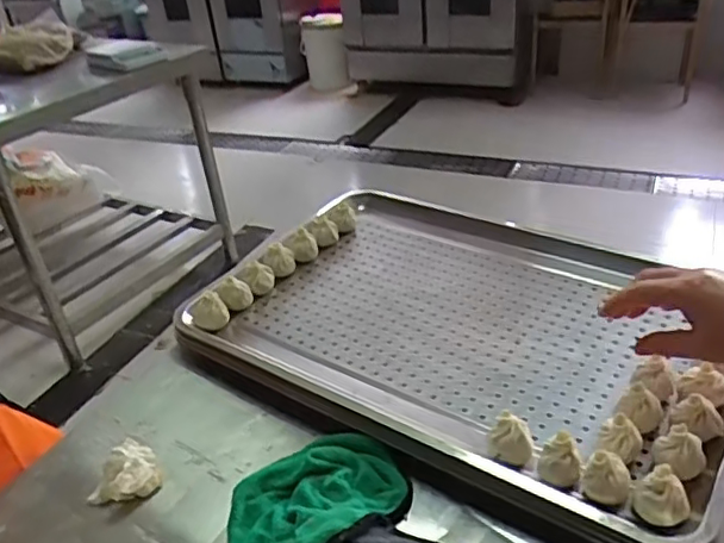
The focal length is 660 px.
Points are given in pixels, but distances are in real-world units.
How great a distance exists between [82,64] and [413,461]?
1858 millimetres

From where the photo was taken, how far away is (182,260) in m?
2.365

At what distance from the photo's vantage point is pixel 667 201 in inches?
102.54

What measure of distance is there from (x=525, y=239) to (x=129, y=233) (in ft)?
6.935

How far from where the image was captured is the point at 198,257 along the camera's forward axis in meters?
2.440

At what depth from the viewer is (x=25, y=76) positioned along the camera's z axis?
1.885 meters

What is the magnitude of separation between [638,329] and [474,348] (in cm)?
17.5

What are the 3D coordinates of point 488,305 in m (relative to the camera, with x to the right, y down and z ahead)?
(0.149, 0.040, 0.779)

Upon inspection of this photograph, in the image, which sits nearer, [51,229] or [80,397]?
[80,397]

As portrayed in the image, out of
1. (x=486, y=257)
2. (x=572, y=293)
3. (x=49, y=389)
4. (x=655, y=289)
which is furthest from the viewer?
(x=49, y=389)

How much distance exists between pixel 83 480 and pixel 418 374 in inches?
13.36

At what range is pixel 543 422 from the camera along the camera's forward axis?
62.0 cm

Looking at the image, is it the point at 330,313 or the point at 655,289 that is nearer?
the point at 655,289

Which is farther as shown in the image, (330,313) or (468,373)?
(330,313)

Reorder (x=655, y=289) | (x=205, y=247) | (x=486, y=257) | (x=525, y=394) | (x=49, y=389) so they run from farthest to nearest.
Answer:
(x=205, y=247)
(x=49, y=389)
(x=486, y=257)
(x=525, y=394)
(x=655, y=289)

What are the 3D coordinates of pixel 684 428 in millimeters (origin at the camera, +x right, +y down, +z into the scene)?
(266, 129, 548)

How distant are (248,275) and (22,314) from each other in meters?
1.527

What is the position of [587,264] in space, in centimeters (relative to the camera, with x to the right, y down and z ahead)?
(27.8, -0.8, 81.9)

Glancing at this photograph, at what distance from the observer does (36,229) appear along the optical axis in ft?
7.702

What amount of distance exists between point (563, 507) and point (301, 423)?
27.6 centimetres

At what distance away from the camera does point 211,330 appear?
77.2cm

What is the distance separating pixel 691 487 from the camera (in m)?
0.530

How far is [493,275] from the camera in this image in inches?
32.86
